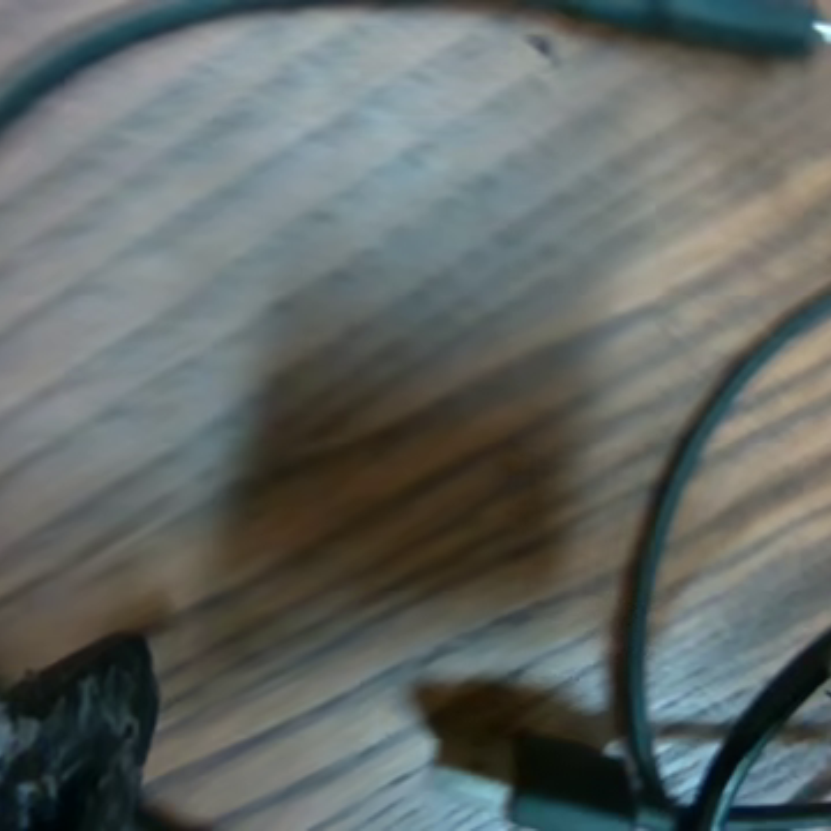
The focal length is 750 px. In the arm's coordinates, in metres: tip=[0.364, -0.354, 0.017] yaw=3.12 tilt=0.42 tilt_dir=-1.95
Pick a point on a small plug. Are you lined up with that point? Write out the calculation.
Small plug: pixel (781, 38)
Where the gripper would land: (482, 627)
Gap right in the picture ≈ 0.044 m
Gap up in the picture ≈ 0.090 m
Picture right, in the arm's axes = (cos(yaw), sin(yaw)) = (cos(3.12), sin(3.12)) = (-1.000, 0.022)
Picture up, in the arm's axes = (-sin(yaw), cos(yaw)) = (-0.022, -1.000)
Move = gap right × picture right + gap up × picture up = 0.044 × (-1.000, 0.022) + 0.090 × (-0.022, -1.000) = (-0.046, -0.089) m
Target = tip + move = (0.364, -0.354) + (-0.046, -0.089) = (0.318, -0.443) m
Distance to move = √((-0.046)² + (-0.089)²) = 0.100 m
Lined up (within 0.02 m)? 0.100 ≥ 0.02, so no
